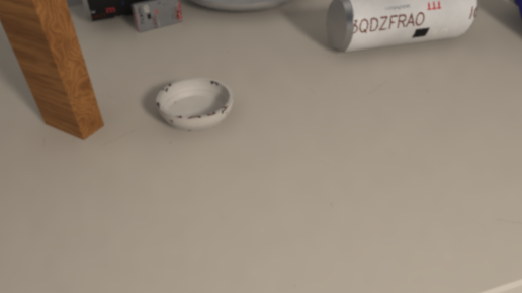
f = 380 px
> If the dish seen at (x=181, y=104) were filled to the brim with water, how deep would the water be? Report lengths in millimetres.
13
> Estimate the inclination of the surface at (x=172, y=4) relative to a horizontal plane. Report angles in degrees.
90
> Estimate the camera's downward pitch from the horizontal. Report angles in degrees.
39
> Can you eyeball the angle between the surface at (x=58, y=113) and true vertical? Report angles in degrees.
0
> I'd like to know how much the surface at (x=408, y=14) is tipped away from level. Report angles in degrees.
64
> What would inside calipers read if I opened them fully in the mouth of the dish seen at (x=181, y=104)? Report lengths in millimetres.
54
